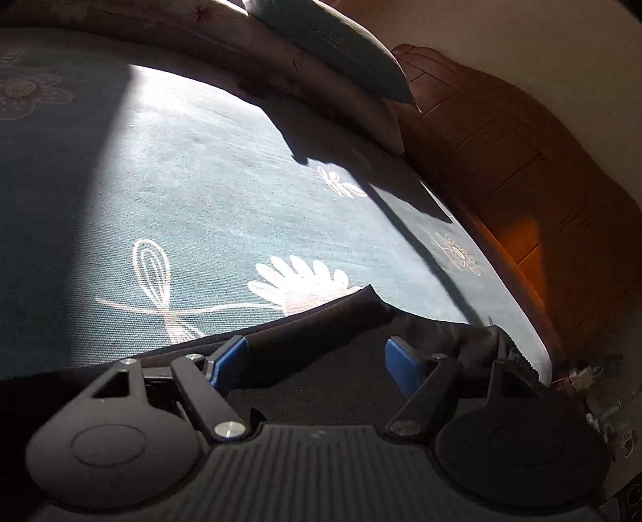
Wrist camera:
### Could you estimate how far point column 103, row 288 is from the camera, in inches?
5.8 inches

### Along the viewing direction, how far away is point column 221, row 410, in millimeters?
68 millimeters

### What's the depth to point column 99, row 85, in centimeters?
27.8 centimeters

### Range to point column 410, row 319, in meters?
0.320 meters

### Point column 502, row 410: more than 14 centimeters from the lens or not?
no

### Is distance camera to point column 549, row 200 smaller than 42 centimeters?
no

